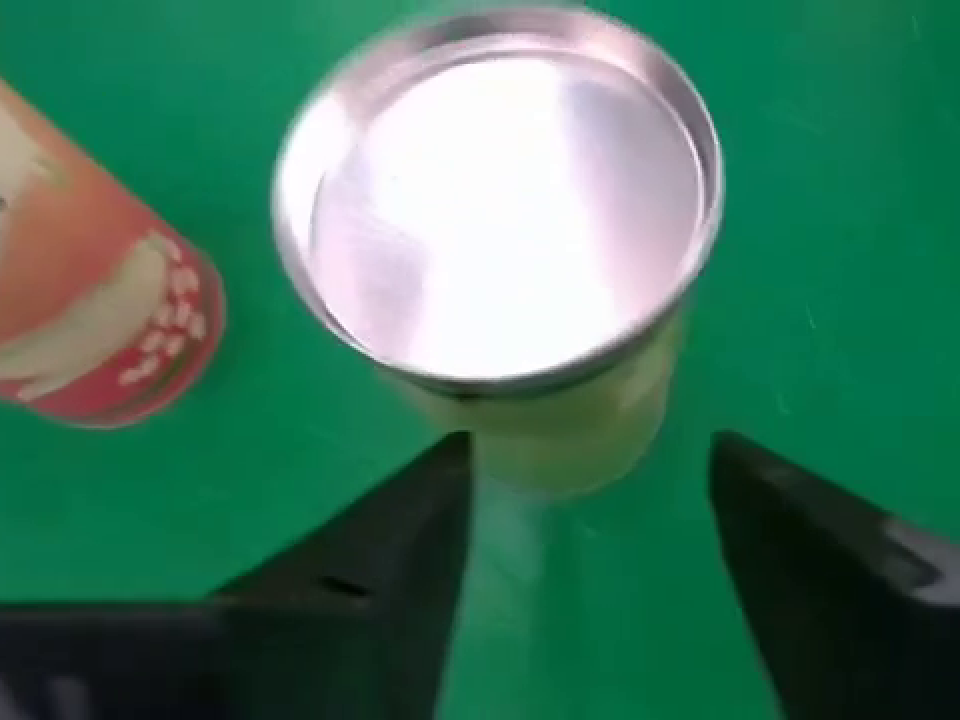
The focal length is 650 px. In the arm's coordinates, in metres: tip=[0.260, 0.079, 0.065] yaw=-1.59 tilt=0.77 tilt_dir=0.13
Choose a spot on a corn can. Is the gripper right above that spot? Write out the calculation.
Corn can: pixel (41, 271)
Spot straight below the gripper: (620, 531)
Offset right in the image ≈ -0.122 m
Offset up in the image ≈ 0.046 m
Image right, in the arm's axes = (cos(yaw), sin(yaw)) = (cos(-1.59), sin(-1.59)) = (-0.019, -1.000)
Image up, in the arm's axes = (-sin(yaw), cos(yaw)) = (1.000, -0.019)
Move = offset right × image right + offset up × image up = -0.122 × (-0.019, -1.000) + 0.046 × (1.000, -0.019) = (0.048, 0.121) m
New position = tip + move = (0.260, 0.079) + (0.048, 0.121) = (0.308, 0.200) m
Length of the move = √(0.048² + 0.121²) = 0.130 m
Lined up (within 0.02 m)? 0.130 ≥ 0.02, so no
